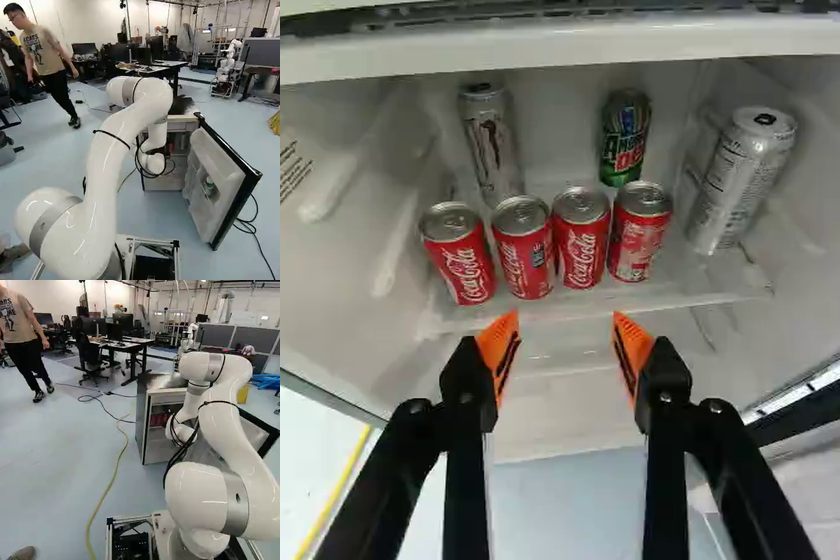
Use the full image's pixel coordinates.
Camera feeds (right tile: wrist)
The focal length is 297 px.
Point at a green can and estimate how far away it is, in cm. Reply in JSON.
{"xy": [624, 139], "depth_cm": 39.7}
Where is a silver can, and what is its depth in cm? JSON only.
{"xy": [491, 150], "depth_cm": 36.0}
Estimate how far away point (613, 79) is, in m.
0.386
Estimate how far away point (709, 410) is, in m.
0.119
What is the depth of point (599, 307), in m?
0.333
